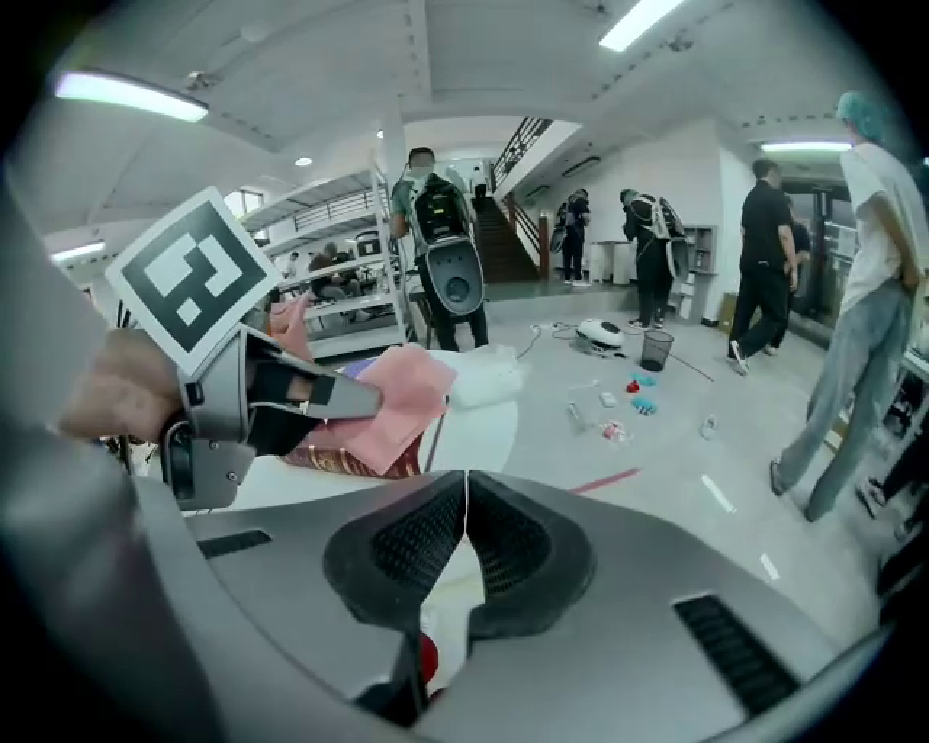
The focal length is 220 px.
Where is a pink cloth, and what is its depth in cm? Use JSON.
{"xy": [414, 383], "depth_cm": 19.7}
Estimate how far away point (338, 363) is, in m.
2.268
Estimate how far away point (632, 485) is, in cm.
73.8
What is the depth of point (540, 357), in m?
1.837
